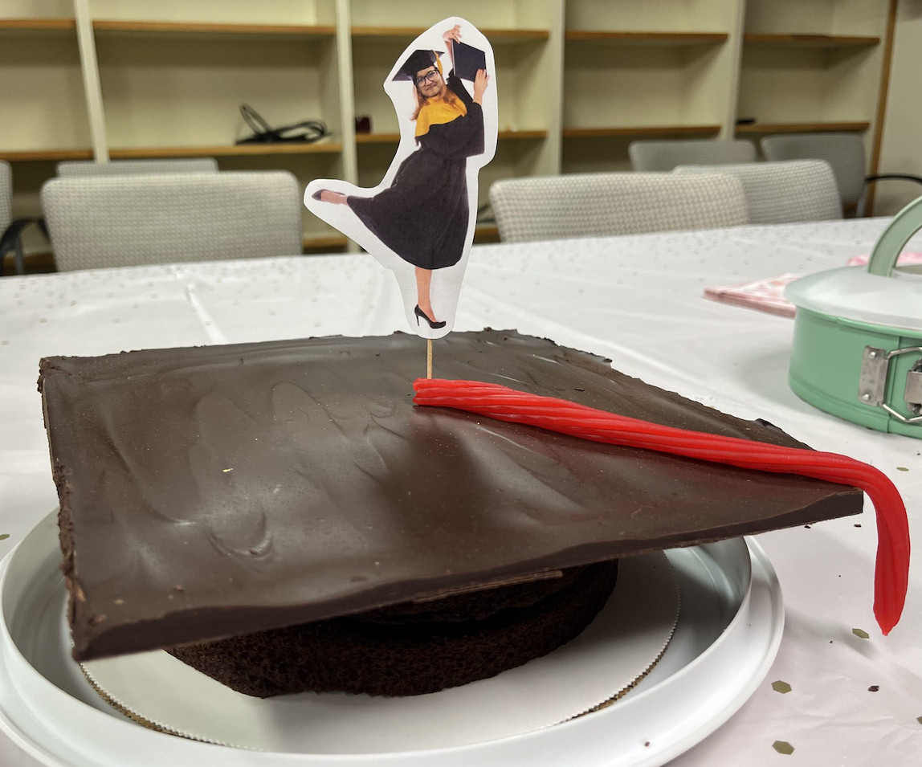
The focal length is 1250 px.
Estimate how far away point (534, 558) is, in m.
0.38
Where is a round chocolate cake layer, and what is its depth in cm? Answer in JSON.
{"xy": [401, 646], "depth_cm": 41.3}
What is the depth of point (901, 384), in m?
0.63
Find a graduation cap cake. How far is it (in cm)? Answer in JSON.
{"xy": [366, 508], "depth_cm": 41.1}
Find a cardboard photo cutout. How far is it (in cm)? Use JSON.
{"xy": [426, 172], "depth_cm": 50.0}
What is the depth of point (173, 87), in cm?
243.0
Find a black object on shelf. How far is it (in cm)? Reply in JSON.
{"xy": [282, 132], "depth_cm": 241.4}
